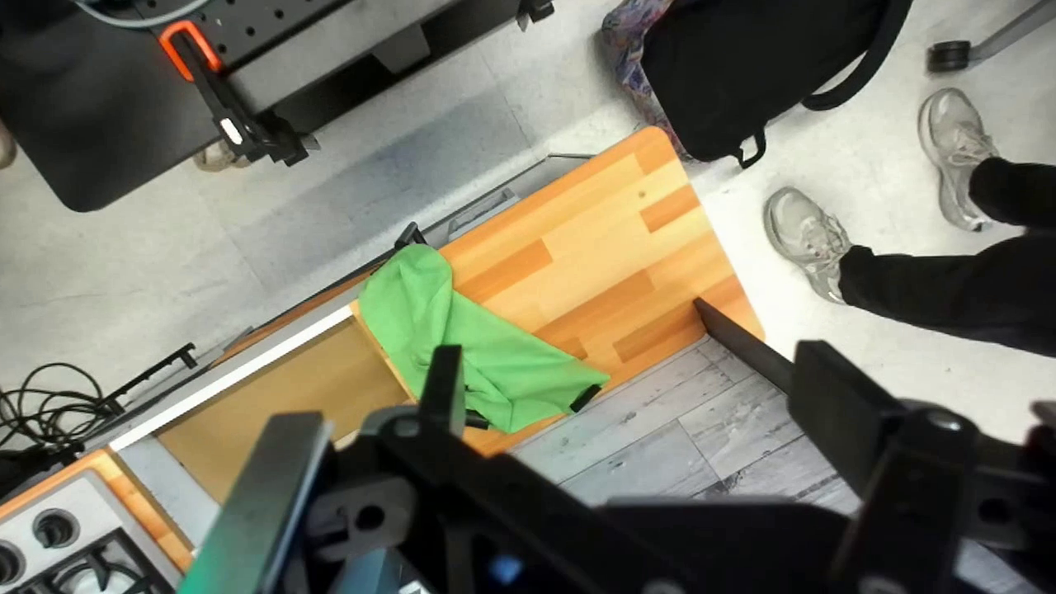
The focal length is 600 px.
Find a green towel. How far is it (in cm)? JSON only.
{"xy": [525, 378], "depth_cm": 69.2}
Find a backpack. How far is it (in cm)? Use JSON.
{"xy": [720, 60], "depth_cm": 102.0}
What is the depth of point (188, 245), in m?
1.207
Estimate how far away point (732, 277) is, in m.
0.683
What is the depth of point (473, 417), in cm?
70.8
